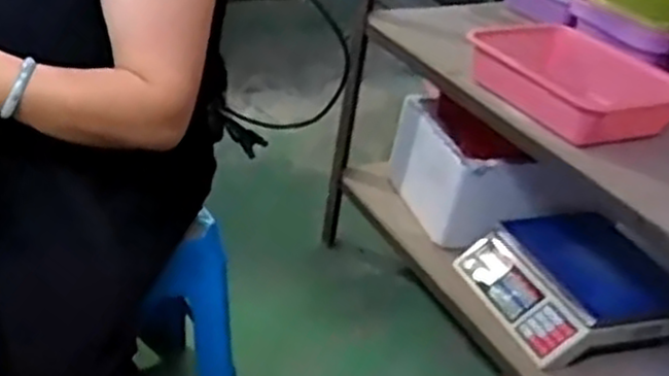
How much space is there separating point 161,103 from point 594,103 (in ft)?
2.397

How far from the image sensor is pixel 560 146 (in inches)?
45.57

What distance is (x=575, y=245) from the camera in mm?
1431

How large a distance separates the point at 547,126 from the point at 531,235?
1.084 ft

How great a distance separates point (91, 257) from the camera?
92.4 centimetres

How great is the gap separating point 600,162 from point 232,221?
2.783ft

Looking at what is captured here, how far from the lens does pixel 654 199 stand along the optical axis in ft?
3.442

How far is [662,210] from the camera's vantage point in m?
1.041

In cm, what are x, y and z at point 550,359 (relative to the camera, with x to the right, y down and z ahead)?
(32.1, 26.5, 130.5)

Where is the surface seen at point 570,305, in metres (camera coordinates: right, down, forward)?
(0.354, 0.183, 1.320)

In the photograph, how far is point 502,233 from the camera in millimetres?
1452

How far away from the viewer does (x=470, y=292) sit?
143.8cm

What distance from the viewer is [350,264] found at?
1.810 meters

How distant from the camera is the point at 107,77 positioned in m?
0.760

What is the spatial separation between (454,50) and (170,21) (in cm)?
74.4

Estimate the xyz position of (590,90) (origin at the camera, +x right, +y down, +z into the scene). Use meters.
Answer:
(0.364, -0.147, 1.251)
